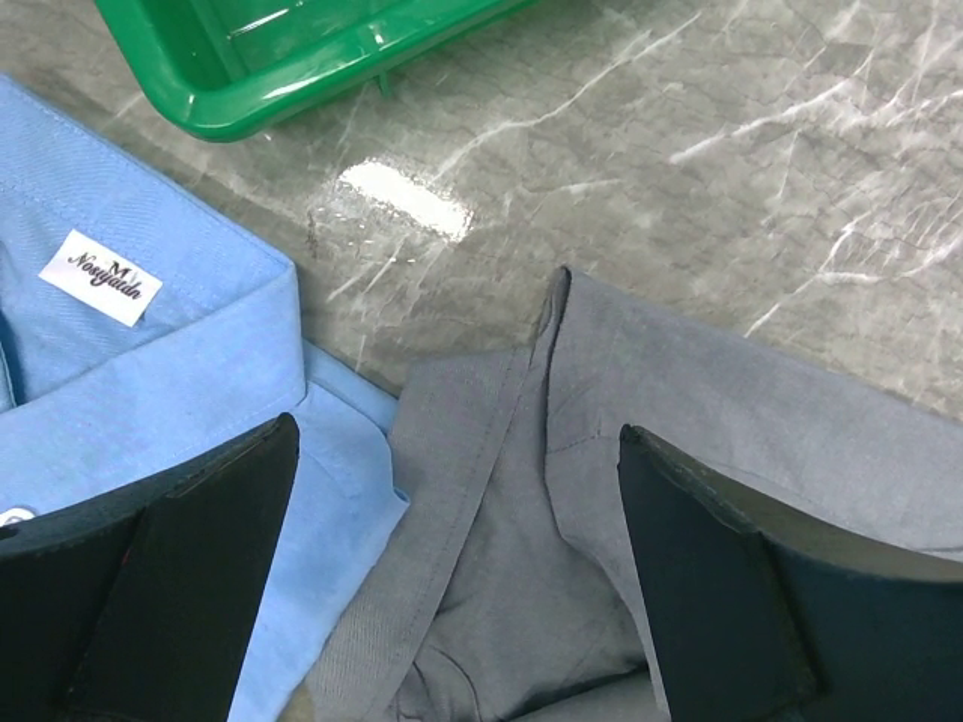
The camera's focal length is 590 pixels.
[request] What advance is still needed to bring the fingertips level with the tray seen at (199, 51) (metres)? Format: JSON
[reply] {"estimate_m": 0.114}
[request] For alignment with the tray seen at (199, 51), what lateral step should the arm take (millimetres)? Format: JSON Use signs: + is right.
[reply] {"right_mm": -85}
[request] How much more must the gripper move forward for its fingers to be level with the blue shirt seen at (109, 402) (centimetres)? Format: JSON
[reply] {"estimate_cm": 3.4}
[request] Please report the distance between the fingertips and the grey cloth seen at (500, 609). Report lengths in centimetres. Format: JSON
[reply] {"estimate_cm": 14.2}
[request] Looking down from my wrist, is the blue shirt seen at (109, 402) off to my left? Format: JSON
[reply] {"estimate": true}
